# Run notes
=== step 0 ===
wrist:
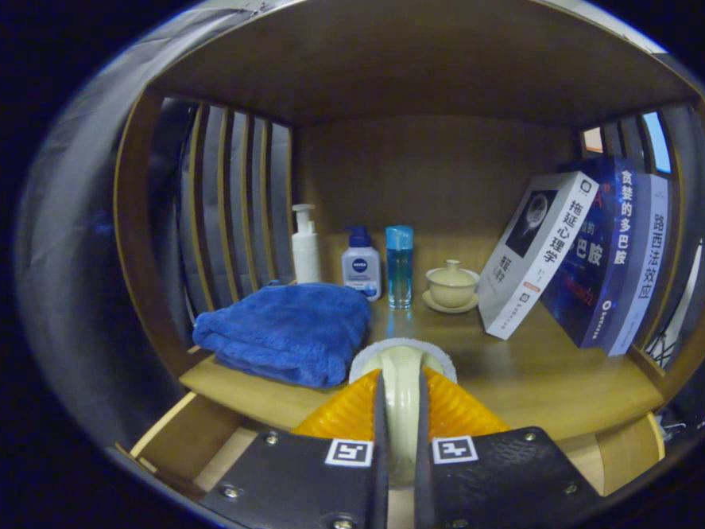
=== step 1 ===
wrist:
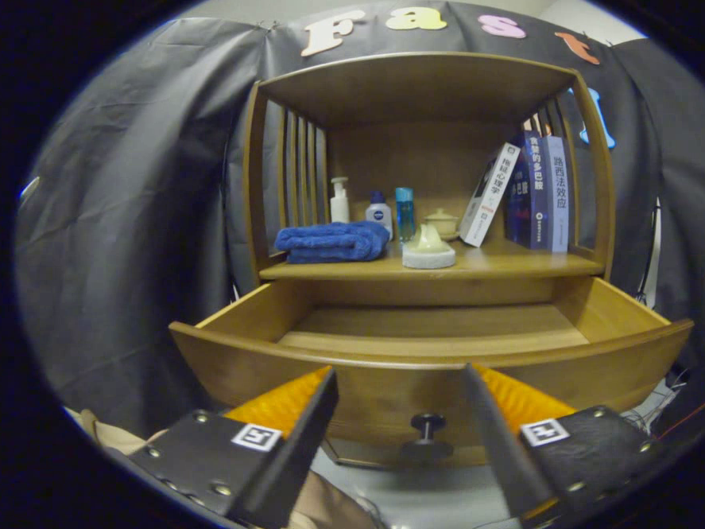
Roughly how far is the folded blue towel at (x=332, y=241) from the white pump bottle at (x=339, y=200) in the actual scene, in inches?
roughly 9.7in

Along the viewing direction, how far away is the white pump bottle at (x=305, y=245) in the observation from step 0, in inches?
roughly 16.4in

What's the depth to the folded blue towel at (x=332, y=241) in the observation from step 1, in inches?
roughly 15.7in

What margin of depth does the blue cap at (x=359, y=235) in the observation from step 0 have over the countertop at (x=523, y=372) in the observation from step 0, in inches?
roughly 7.6in

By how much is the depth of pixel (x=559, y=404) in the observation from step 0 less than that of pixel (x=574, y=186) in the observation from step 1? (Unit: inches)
6.2in

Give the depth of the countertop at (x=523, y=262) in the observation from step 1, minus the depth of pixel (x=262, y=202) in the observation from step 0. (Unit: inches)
-3.0in

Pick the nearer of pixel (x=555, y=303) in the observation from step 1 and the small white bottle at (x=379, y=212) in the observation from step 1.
pixel (x=555, y=303) in the observation from step 1

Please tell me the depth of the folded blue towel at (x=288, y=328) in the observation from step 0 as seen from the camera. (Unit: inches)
roughly 9.4in

